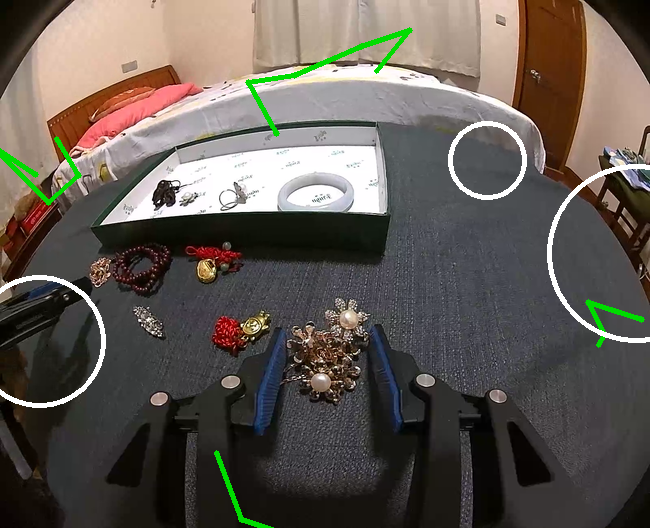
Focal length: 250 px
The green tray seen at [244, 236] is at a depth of 17.2cm.
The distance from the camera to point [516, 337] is 12.0cm.
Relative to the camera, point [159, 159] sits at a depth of 29.4cm.
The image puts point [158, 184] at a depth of 24.4cm.
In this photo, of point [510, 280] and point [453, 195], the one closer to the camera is point [510, 280].
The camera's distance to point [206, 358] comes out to 13.0cm.
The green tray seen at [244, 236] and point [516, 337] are 19.8cm apart.
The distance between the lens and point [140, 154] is 55.4cm.
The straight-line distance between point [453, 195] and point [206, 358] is 25.4cm.
